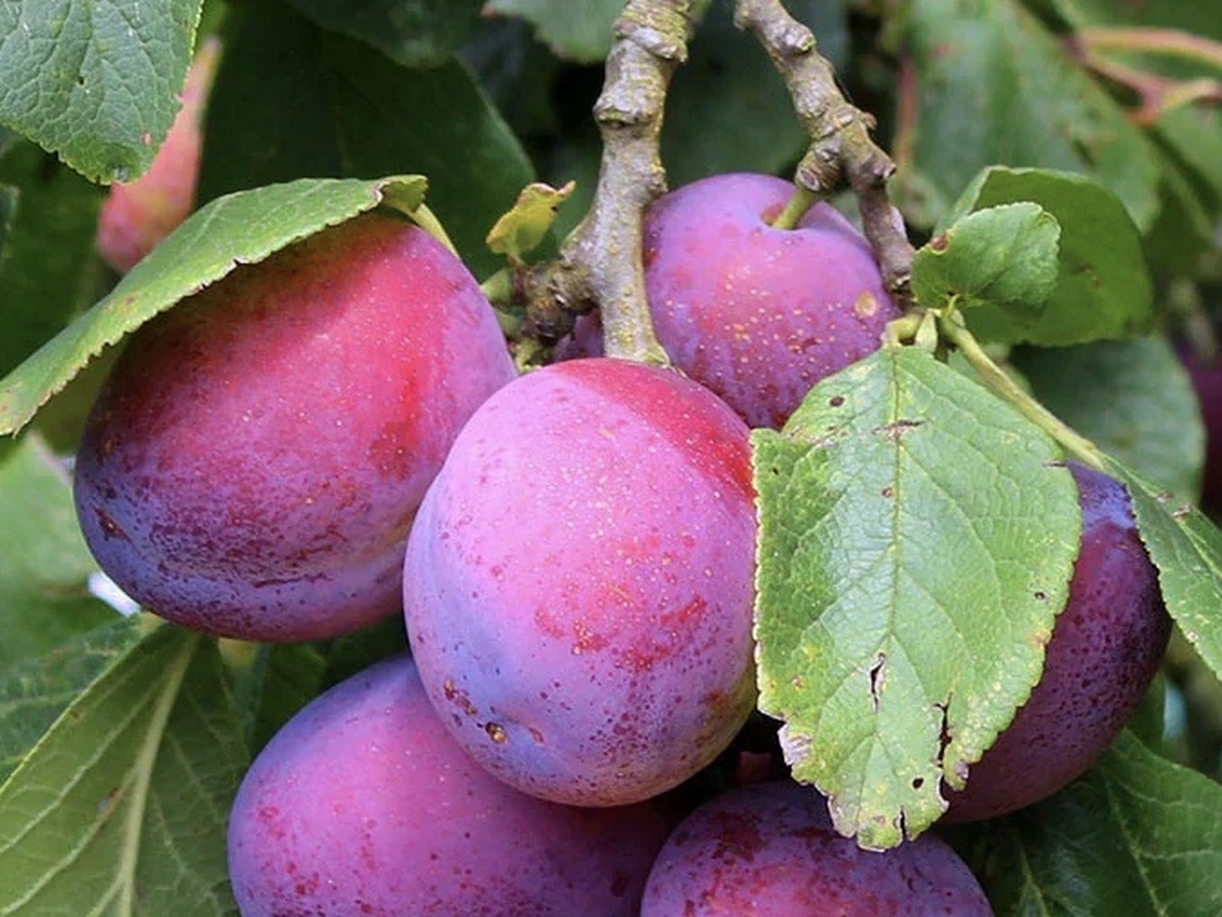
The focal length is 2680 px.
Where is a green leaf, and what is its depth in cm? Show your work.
Pixel: (905, 583)
Edges: (876, 845), (930, 354)
Span in the image = √((930 - 876)² + (845 - 354)²) = 494 px
Real span ≈ 5.6 cm
Depth = focal length · real span / span in the image = 2680 · 5.6 / 494 = 30.4 cm
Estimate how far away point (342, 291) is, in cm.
32.6
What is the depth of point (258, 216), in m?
0.325
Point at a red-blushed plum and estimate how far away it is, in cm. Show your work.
Pixel: (589, 583)
Edges: (574, 801), (603, 358)
Span in the image = √((603 - 574)² + (801 - 358)²) = 444 px
Real span ≈ 5.0 cm
Depth = focal length · real span / span in the image = 2680 · 5.0 / 444 = 30.2 cm
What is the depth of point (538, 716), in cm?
29.9
